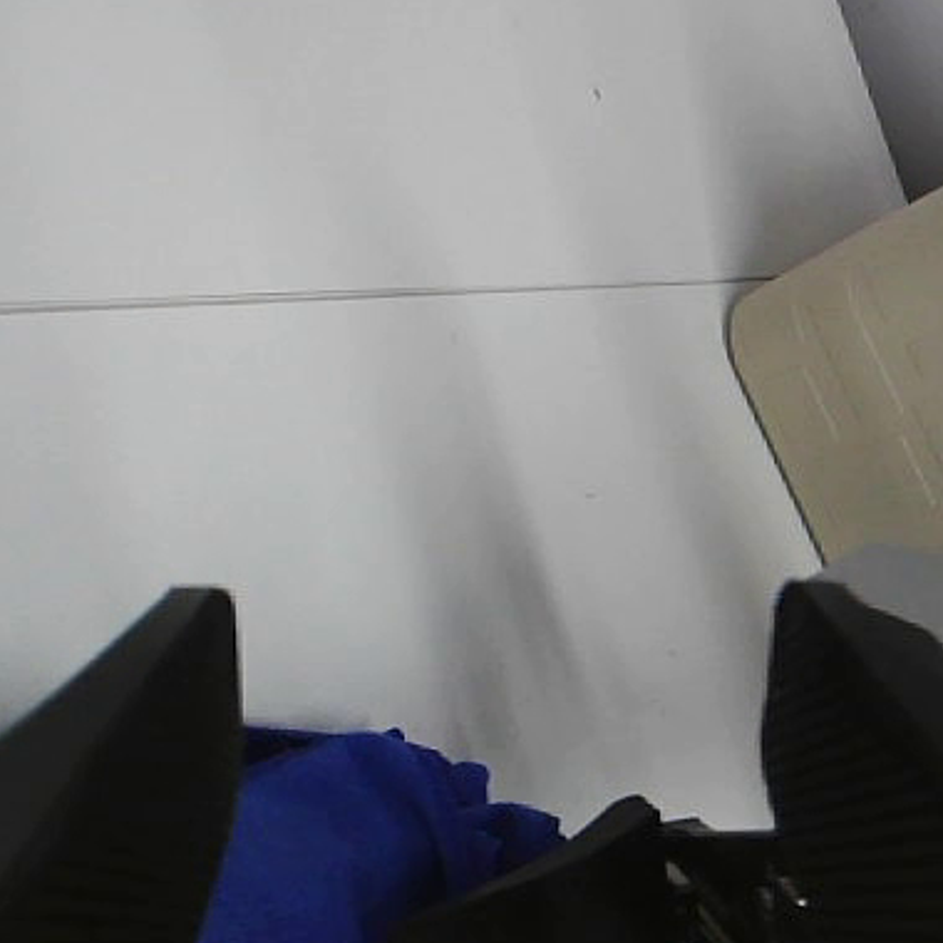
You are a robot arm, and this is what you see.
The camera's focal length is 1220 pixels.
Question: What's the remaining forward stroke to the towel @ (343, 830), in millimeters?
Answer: 151 millimeters more.

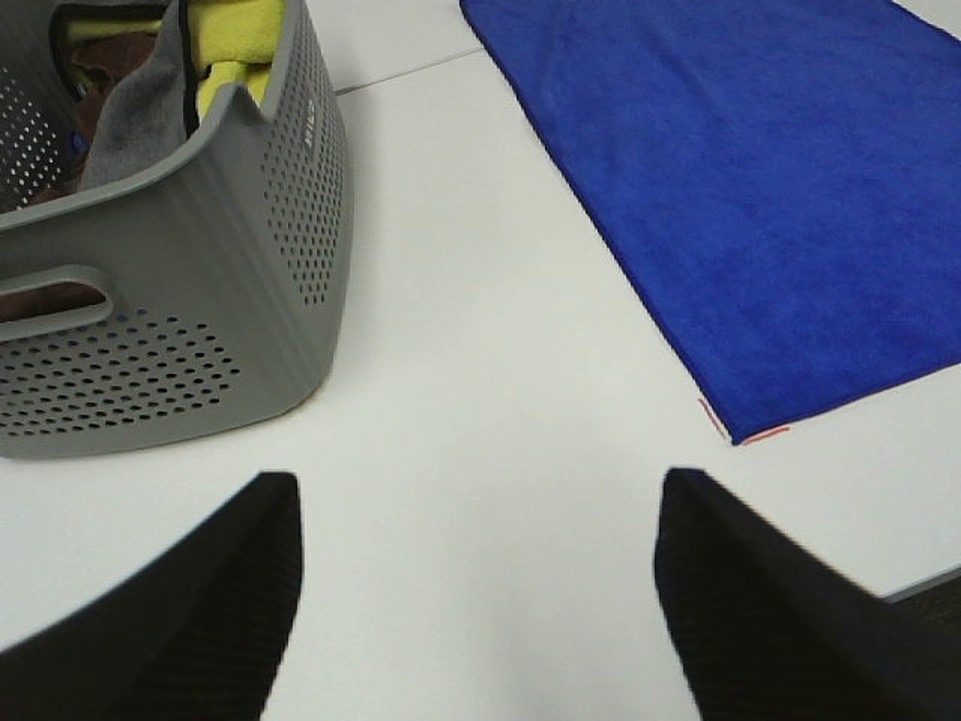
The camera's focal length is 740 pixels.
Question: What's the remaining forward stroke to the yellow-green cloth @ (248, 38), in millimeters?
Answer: 412 millimeters more.

